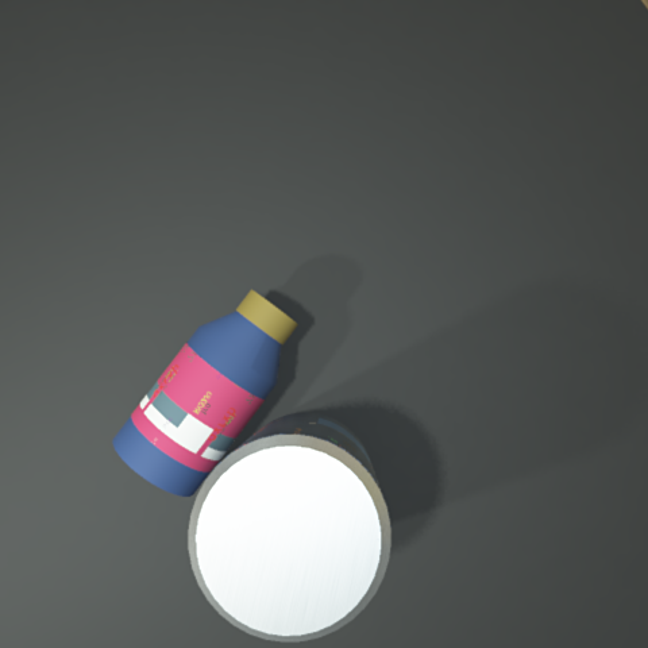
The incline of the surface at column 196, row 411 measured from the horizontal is 9 deg.
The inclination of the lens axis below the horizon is 86 deg.
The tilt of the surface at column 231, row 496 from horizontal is 0 deg.
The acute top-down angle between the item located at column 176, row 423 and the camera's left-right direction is 53 deg.
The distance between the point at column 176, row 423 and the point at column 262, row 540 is 85mm.
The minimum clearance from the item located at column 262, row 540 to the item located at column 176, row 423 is 5mm.
